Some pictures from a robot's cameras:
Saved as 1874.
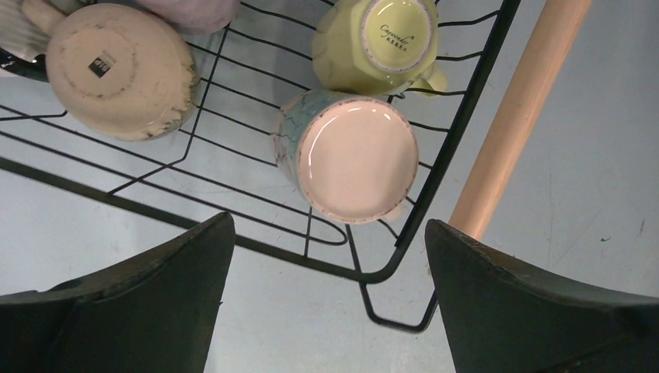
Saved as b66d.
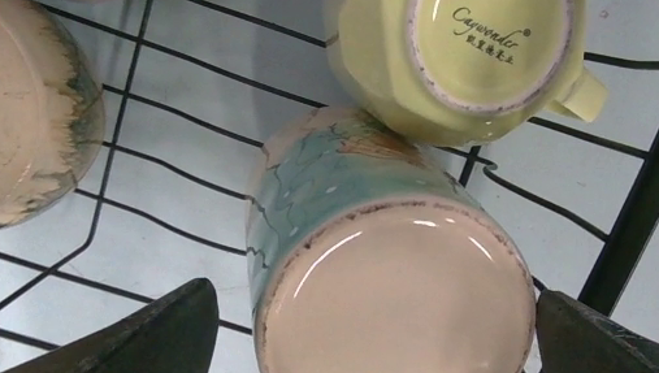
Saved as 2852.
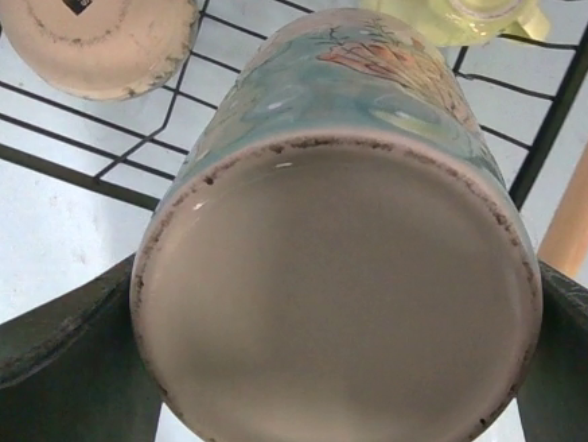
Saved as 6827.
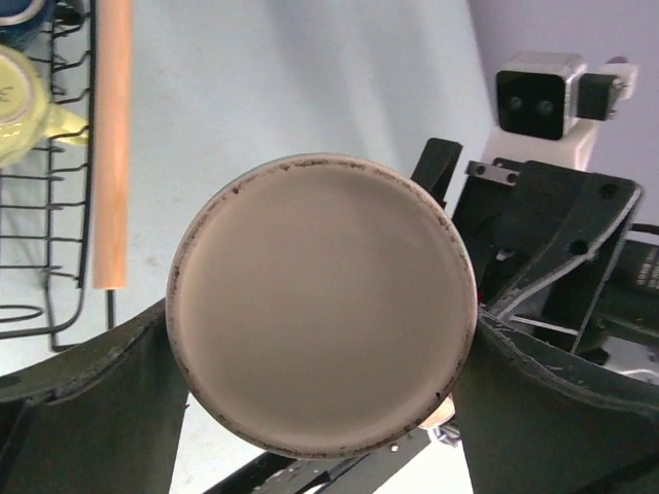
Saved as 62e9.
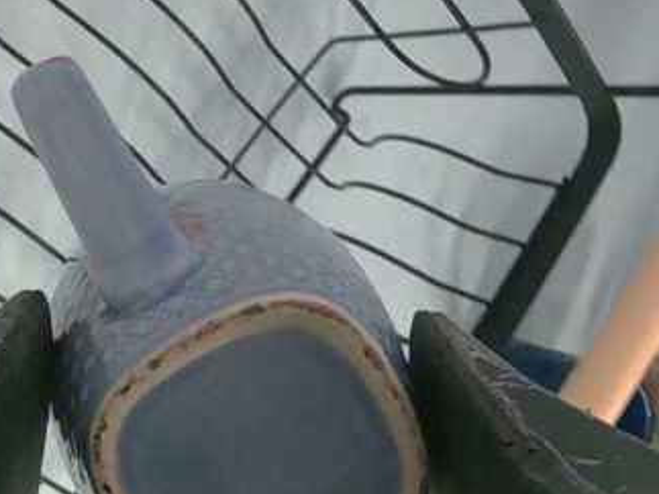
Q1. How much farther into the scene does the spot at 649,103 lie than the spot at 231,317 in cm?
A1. About 49.3 cm.

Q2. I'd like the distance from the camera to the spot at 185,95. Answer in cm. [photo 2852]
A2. About 40.3 cm.

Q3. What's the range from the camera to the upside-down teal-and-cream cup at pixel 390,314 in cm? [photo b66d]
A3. About 13.7 cm.

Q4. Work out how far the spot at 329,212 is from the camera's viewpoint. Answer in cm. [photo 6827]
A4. About 10.1 cm.

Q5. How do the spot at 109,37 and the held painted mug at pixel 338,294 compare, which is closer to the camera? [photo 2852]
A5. The held painted mug at pixel 338,294.

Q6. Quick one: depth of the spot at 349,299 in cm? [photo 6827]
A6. About 10.4 cm.

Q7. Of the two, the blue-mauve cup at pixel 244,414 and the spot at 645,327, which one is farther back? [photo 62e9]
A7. The spot at 645,327.

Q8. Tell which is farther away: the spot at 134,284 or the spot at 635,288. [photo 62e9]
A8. The spot at 635,288.

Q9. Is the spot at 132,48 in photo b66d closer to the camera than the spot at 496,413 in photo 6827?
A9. Nope.

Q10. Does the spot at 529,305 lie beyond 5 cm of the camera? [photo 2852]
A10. Yep.

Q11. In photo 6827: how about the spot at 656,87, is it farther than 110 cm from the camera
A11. Nope.

